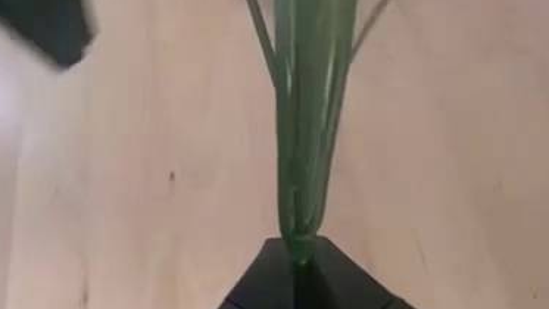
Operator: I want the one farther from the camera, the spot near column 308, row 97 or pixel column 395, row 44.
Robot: Pixel column 395, row 44.
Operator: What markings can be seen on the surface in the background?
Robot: Faint grain and small dark specks
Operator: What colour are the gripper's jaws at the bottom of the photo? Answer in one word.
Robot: Black
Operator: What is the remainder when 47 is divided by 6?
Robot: The remainder is 5, because 6 times 7 is 42 and 47 minus 42 is 5.
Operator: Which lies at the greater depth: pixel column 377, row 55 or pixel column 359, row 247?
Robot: Pixel column 377, row 55.
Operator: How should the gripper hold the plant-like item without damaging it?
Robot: Pinch it gently near its narrow end so the thin strands aren't crushed or bent.
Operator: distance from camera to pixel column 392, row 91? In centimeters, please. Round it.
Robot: ~25 cm.
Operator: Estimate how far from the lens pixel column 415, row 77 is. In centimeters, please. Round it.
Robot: ~25 cm.
